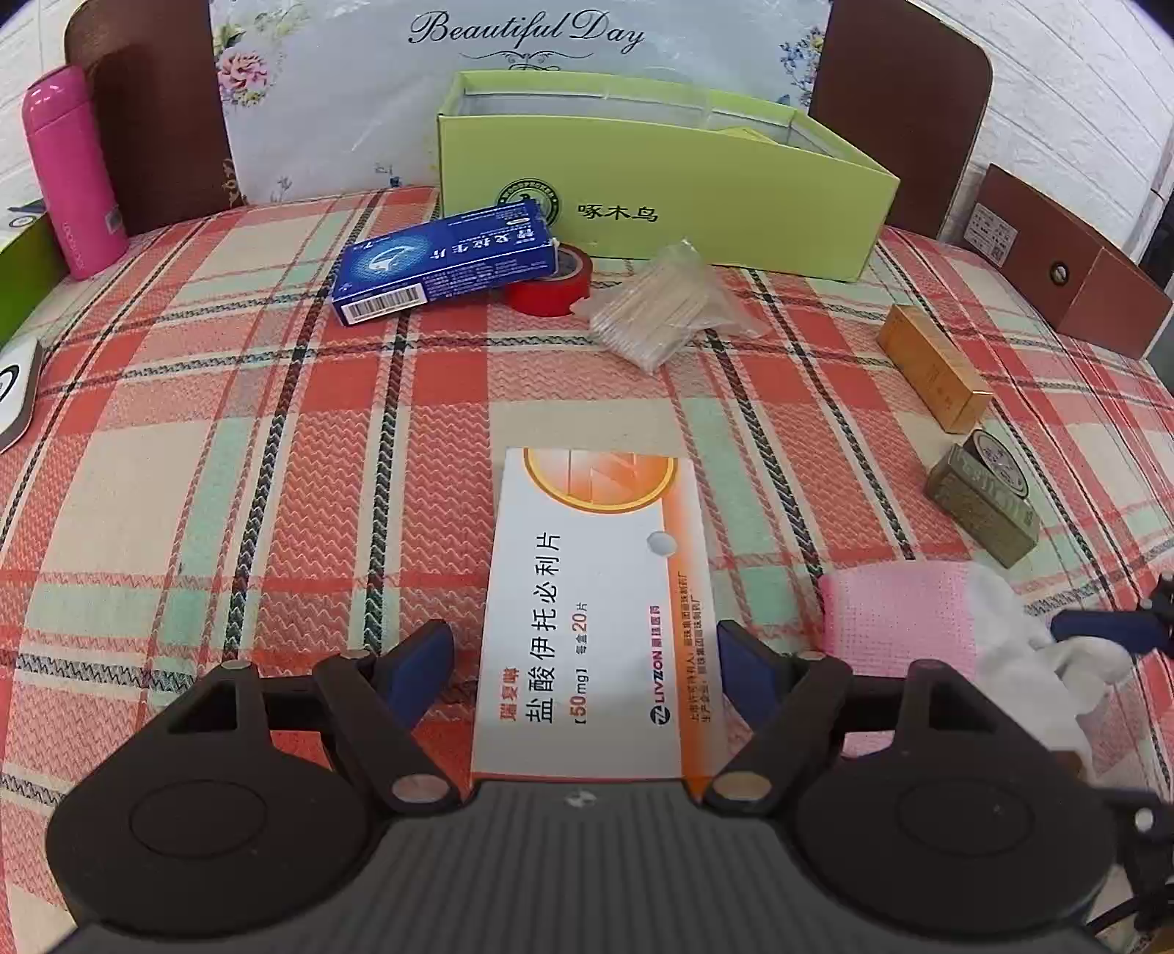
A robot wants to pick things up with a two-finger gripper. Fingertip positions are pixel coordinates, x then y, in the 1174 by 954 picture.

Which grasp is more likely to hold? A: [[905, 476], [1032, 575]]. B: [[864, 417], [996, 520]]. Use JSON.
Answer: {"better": "A", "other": "finger_hits_object"}

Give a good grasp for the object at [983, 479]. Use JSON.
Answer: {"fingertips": [[917, 467], [1025, 570]]}

